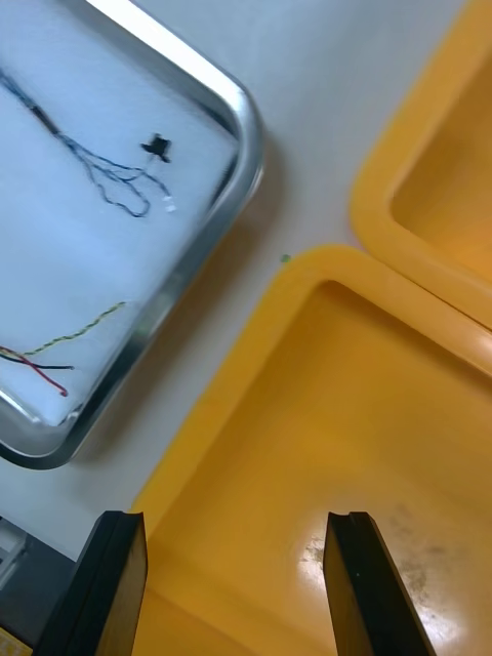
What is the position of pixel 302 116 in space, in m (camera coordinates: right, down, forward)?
(0.034, -0.110, 0.209)

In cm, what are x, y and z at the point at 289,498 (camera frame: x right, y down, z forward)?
(3.4, 11.2, 26.4)

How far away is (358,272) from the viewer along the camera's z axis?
159 millimetres

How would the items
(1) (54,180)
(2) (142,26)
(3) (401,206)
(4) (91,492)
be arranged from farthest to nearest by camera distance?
1. (4) (91,492)
2. (1) (54,180)
3. (3) (401,206)
4. (2) (142,26)

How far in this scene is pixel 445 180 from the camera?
205mm

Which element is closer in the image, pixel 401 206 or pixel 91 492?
pixel 401 206

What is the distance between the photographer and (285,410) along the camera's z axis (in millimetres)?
249

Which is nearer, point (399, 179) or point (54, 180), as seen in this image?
point (399, 179)

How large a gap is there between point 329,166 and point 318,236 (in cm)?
3.7

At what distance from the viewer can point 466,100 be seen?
195mm

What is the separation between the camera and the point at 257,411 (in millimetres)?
252

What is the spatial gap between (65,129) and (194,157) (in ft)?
0.249

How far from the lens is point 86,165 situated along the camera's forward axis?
8.97 inches

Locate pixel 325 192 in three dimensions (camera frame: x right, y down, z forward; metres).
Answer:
(0.047, -0.073, 0.217)

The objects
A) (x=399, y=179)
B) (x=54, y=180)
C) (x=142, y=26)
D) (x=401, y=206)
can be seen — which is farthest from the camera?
(x=54, y=180)

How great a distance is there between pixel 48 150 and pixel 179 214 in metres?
0.085

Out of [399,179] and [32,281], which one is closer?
[399,179]

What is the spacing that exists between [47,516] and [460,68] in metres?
0.363

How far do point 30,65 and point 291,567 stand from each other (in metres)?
0.350

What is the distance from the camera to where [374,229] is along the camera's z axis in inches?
6.09

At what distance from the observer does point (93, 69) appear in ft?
0.706

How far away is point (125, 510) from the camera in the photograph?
0.293m

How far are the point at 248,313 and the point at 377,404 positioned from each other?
0.308 feet
